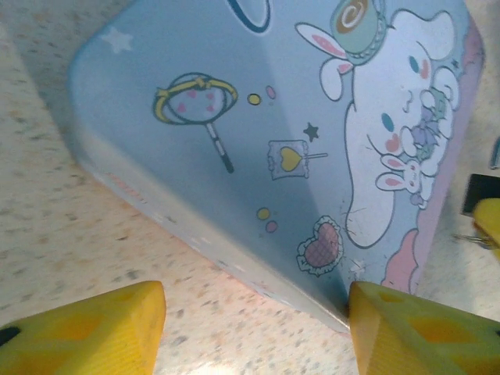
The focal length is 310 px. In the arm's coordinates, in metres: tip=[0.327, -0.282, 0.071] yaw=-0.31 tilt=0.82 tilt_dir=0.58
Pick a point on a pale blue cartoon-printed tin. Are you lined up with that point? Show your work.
Pale blue cartoon-printed tin: at (287, 136)
Going straight down, the gripper lands at: (183, 273)
Error right in the picture ≈ 0.003 m
Error up in the picture ≈ 0.048 m
Picture right, in the arm's axes = (cos(yaw), sin(yaw)) = (cos(-0.31), sin(-0.31)) = (0.952, -0.305)
Picture up, in the arm's axes = (-sin(yaw), cos(yaw)) = (0.305, 0.952)
Move = error right × picture right + error up × picture up = 0.003 × (0.952, -0.305) + 0.048 × (0.305, 0.952) = (0.017, 0.045) m
New position = tip + move = (0.327, -0.282) + (0.017, 0.045) = (0.344, -0.237) m
Length of the move = √(0.017² + 0.045²) = 0.048 m
Lined up (within 0.02 m)? 0.048 ≥ 0.02, so no
